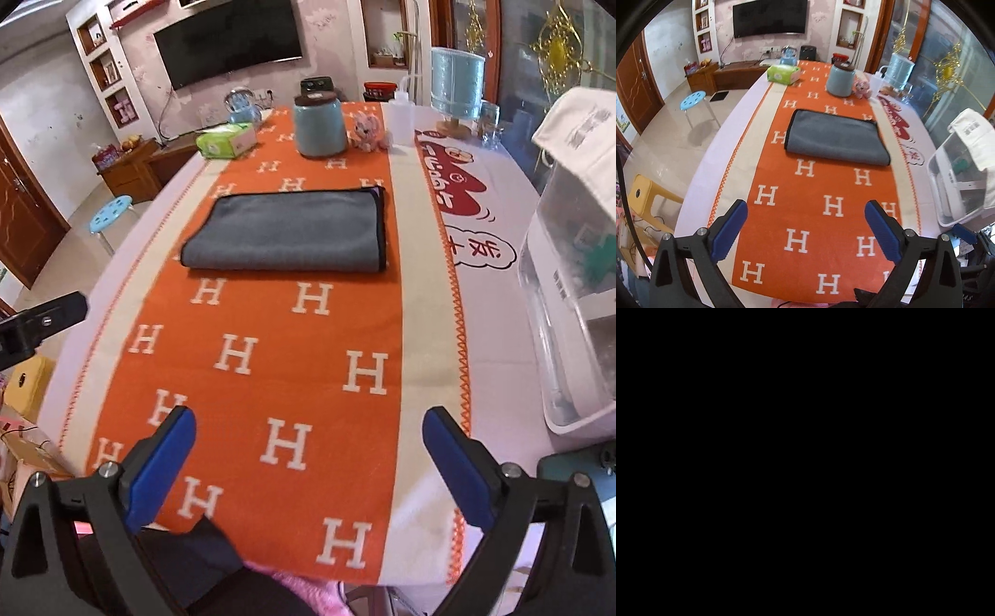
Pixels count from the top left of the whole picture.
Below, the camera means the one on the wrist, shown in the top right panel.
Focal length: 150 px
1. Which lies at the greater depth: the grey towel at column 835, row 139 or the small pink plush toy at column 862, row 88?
The small pink plush toy lies farther out.
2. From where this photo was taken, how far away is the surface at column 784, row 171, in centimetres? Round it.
35 centimetres, roughly.
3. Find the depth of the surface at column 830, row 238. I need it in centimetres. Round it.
27 centimetres from the camera.
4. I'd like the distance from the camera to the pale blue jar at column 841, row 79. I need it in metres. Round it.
Maybe 0.52 metres.
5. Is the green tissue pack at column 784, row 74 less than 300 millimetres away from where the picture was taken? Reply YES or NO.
NO
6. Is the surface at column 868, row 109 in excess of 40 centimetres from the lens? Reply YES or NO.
YES
